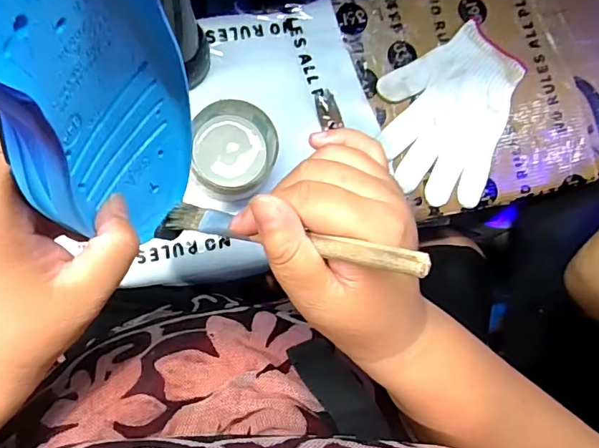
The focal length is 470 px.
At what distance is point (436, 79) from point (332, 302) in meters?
0.380

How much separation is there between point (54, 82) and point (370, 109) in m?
0.393

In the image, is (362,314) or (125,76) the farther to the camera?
(362,314)

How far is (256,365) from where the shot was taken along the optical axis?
29.4 cm

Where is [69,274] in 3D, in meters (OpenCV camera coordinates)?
(-0.107, 0.024, 0.210)

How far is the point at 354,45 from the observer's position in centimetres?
51.8

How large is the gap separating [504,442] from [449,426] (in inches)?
1.19

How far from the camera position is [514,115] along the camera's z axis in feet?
1.778

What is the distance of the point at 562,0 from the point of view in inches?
22.96

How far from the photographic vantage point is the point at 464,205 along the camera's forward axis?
1.717ft

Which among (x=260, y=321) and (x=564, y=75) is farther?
(x=564, y=75)

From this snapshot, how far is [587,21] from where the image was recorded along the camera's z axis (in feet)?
1.939

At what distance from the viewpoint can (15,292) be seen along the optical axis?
19.6cm

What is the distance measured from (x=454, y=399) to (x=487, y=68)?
401mm

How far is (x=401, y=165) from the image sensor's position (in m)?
0.507

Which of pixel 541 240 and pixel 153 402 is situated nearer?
pixel 153 402

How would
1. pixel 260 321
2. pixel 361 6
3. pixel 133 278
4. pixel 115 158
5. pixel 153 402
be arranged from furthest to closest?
1. pixel 361 6
2. pixel 133 278
3. pixel 260 321
4. pixel 153 402
5. pixel 115 158

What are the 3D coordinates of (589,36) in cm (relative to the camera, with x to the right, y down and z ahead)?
(33.5, -21.7, 59.1)

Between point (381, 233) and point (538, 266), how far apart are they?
1.806 ft

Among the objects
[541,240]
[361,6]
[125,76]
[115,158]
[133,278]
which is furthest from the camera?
[541,240]

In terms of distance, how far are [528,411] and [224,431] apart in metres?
0.172

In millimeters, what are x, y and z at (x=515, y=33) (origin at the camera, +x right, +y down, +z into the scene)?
(240, -212, 562)

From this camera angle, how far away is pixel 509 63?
0.541 meters
